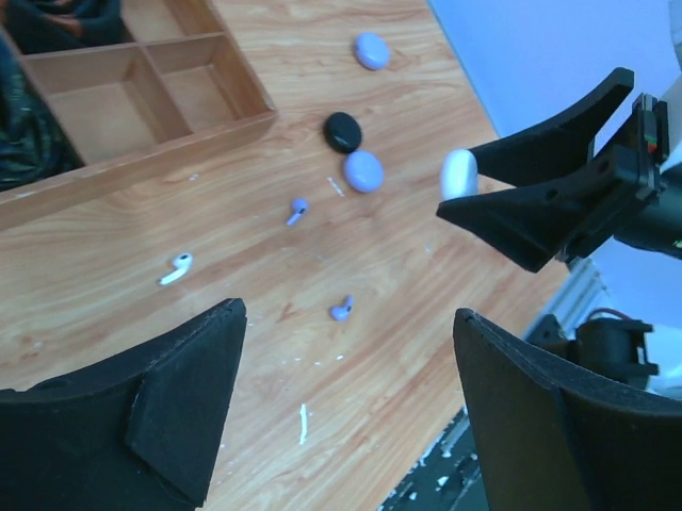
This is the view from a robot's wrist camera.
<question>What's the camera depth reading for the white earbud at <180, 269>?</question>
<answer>About 34.1 centimeters.</answer>
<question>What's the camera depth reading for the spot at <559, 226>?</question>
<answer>About 25.6 centimeters.</answer>
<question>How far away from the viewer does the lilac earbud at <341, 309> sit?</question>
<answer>About 41.4 centimeters.</answer>
